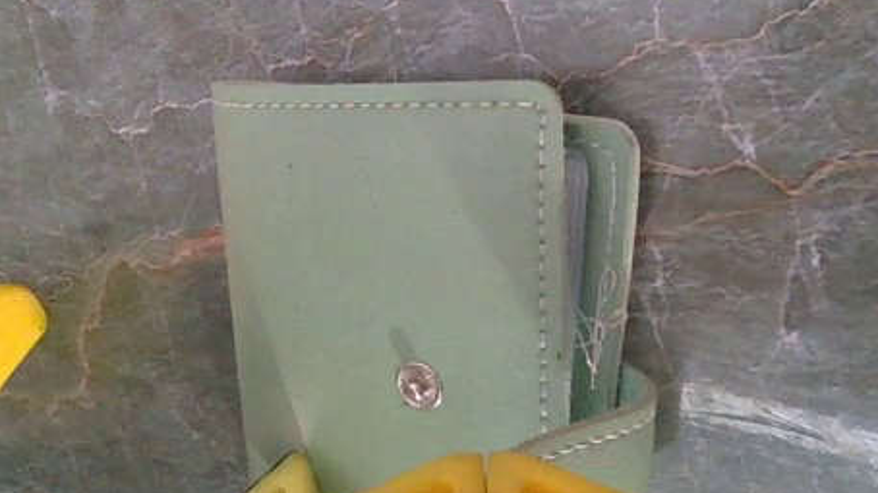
Prompt: State whether the little silver snap at <420, 383> appears to the right or left of the fingertips in the image.
Response: left

Prompt: Which way should the gripper move sideways to line up with the sage-green card holder at <393, 209>, left or right?
Response: left

Prompt: in the picture, is the little silver snap at <420, 383> down or up relative to the sage-green card holder at <393, 209>?
Response: down

